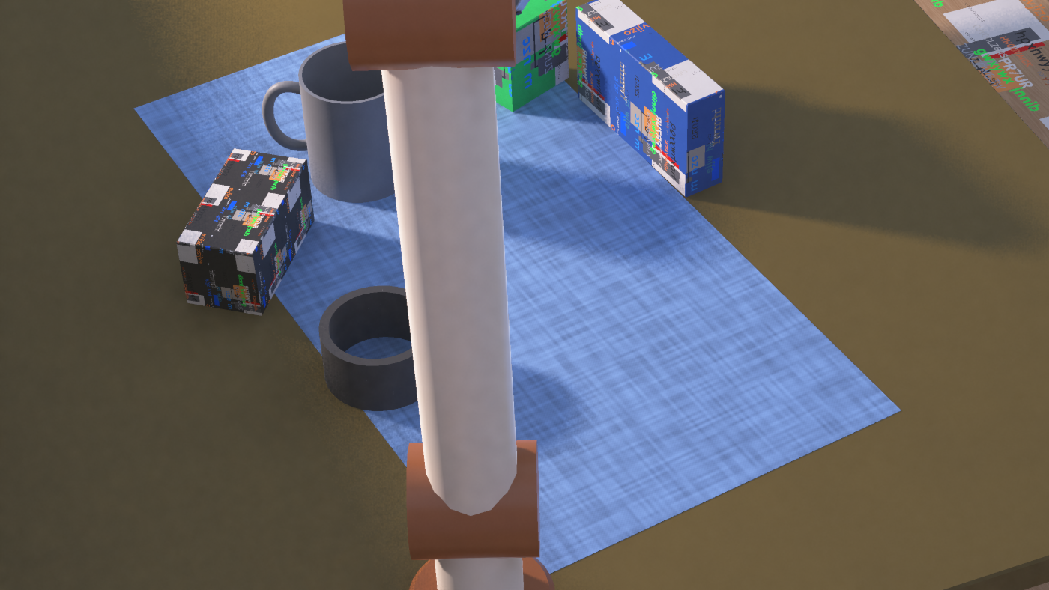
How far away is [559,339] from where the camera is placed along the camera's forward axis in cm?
178.5

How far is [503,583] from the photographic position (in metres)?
1.504

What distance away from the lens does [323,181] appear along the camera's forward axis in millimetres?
1920

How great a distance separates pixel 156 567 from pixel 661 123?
22.79 inches

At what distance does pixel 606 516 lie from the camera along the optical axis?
1.643 meters

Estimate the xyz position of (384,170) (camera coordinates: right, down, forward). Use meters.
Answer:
(-0.119, -0.105, 1.906)

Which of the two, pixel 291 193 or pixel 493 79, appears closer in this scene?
pixel 493 79

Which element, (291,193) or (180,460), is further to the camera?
(291,193)

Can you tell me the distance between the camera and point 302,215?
1872 millimetres

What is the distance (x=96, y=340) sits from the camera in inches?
71.02

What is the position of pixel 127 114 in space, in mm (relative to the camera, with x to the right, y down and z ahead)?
(-357, -162, 2026)

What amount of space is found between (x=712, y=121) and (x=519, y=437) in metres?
0.341

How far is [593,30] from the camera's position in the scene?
1.943 metres

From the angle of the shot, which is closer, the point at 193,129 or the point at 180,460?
the point at 180,460

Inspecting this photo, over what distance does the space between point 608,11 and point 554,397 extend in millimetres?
390

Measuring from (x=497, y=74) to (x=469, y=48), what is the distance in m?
0.860

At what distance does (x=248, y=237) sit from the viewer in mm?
1789
